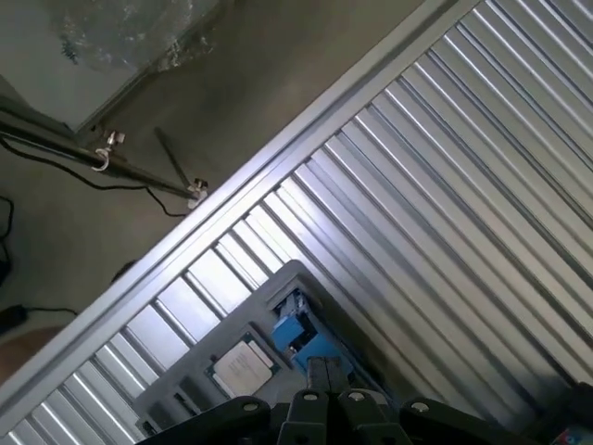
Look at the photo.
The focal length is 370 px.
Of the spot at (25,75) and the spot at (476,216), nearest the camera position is the spot at (476,216).
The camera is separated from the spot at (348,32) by 1.218 m.
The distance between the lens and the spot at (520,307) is 0.340 m.
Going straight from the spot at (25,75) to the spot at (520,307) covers 1.335 m.
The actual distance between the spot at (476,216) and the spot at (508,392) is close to 0.167 m.
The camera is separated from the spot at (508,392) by 0.337 m.
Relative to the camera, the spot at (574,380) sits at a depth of 0.337 m.
